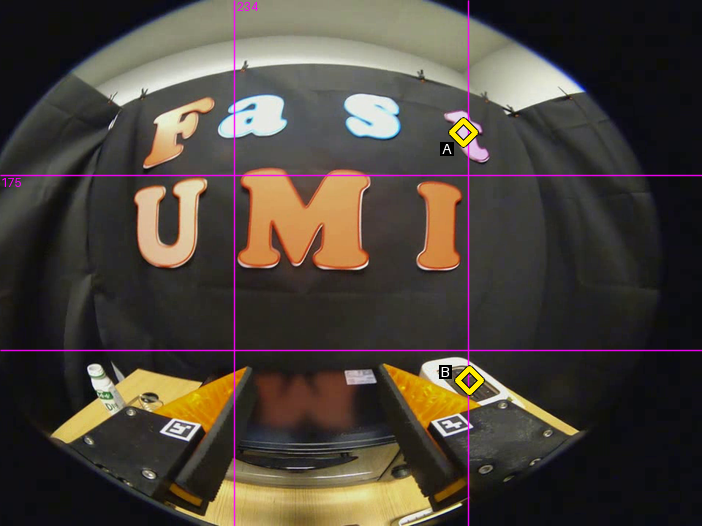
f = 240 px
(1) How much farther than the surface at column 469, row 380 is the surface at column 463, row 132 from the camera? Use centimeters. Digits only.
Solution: 35.6
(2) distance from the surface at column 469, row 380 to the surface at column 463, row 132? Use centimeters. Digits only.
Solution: 92.4
